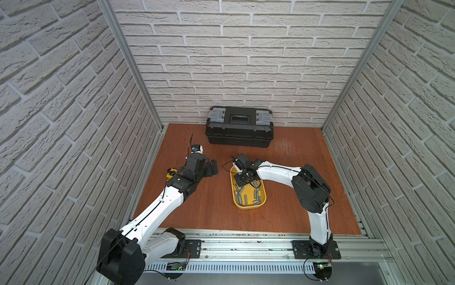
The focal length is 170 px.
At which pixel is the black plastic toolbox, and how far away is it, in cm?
(228, 126), 100.5 cm
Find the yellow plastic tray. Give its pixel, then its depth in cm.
(246, 196), 90.5 cm
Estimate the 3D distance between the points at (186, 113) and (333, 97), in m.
0.965
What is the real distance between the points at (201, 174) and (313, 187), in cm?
40.5
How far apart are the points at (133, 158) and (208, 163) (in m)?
0.496
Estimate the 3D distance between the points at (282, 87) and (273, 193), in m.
0.626
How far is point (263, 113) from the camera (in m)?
1.065
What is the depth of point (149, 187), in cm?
94.7
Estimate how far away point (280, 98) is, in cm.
109.7
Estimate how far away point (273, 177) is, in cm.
63.3
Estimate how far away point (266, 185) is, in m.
0.964
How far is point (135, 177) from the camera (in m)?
0.976
